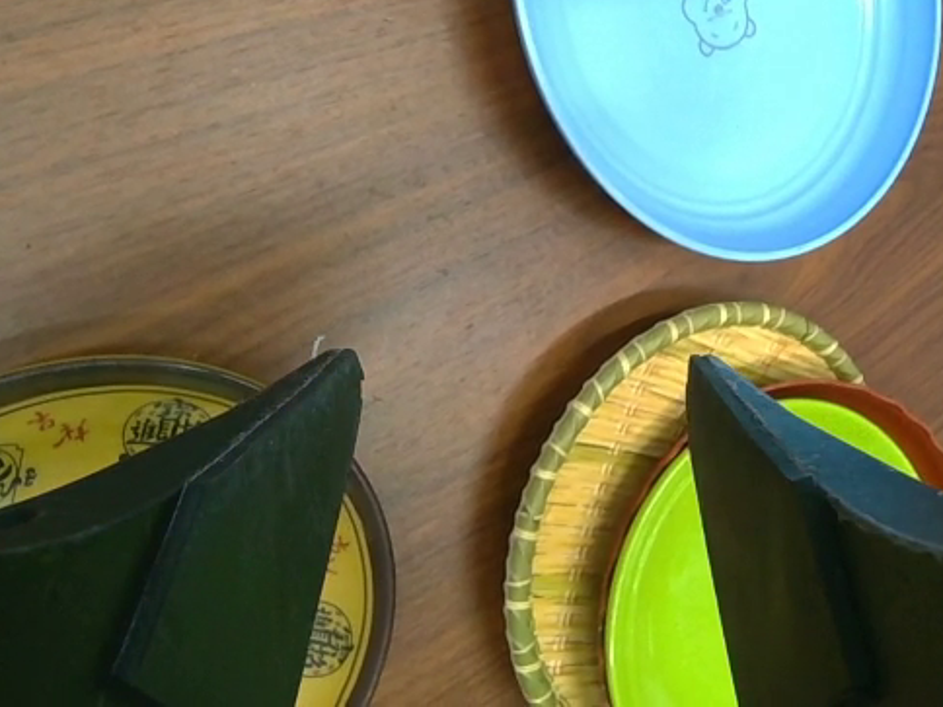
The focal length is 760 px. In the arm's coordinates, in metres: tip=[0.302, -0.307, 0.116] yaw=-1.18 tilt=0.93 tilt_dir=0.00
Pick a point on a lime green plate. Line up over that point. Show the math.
Lime green plate: pixel (661, 633)
Going straight down, the gripper lands at: (384, 320)
Error right in the picture ≈ 0.090 m
Error up in the picture ≈ -0.112 m
Picture right, in the arm's axes = (cos(yaw), sin(yaw)) = (cos(-1.18), sin(-1.18)) = (0.381, -0.925)
Picture up, in the arm's axes = (-sin(yaw), cos(yaw)) = (0.925, 0.381)
Move = error right × picture right + error up × picture up = 0.090 × (0.381, -0.925) + (-0.112) × (0.925, 0.381) = (-0.069, -0.126) m
New position = tip + move = (0.302, -0.307) + (-0.069, -0.126) = (0.233, -0.433) m
Distance to move = √((-0.069)² + (-0.126)²) = 0.144 m
Lined up before the move (within 0.02 m)? 0.144 ≥ 0.02, so no
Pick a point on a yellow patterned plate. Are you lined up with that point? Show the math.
Yellow patterned plate: pixel (16, 435)
Going straight down, the gripper lands at: (384, 320)
Error right in the picture ≈ -0.096 m
Error up in the picture ≈ -0.023 m
Picture right, in the arm's axes = (cos(yaw), sin(yaw)) = (cos(-1.18), sin(-1.18)) = (0.381, -0.925)
Picture up, in the arm's axes = (-sin(yaw), cos(yaw)) = (0.925, 0.381)
Move = error right × picture right + error up × picture up = -0.096 × (0.381, -0.925) + (-0.023) × (0.925, 0.381) = (-0.058, 0.080) m
New position = tip + move = (0.302, -0.307) + (-0.058, 0.080) = (0.244, -0.227) m
Distance to move = √((-0.058)² + 0.080²) = 0.099 m
Lined up (within 0.02 m)? 0.099 ≥ 0.02, so no
